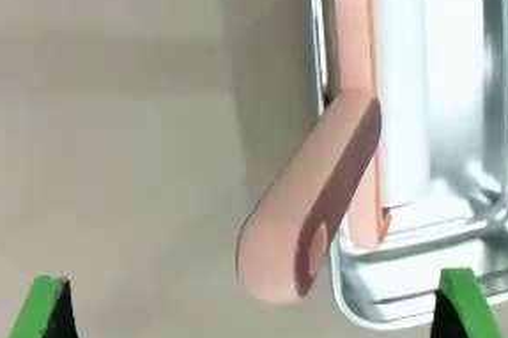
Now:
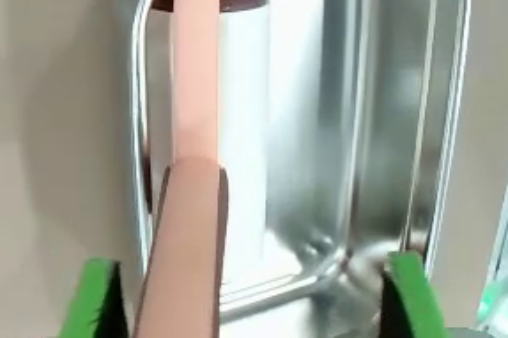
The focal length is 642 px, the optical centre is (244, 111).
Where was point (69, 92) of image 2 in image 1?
[272, 52]
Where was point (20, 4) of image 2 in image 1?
out of view
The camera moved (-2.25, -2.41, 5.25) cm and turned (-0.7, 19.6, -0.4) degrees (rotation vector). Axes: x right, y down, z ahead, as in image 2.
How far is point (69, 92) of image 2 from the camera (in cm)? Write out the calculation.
In image 1: (272, 52)
Lens distortion: small
With the camera's turn undone = (272, 52) rotated by (0.7, -19.6, 0.4) degrees = (47, 41)
Disparity in y = 41 - 92 = -51 px
Pixels from centre = 41 - 111 = -70 px
Depth = (focal length × move down - pixels from centre × move ahead) / disparity = (642 × (-2.41) - (-70) × 5.25) / (-51) = (-1547.22 - (-367.5)) / (-51) = -1179.72 / (-51) = 23.1 cm
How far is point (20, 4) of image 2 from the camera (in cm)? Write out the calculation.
In image 1: out of view, so can't triangulate
Depth ≈ 20.7 cm
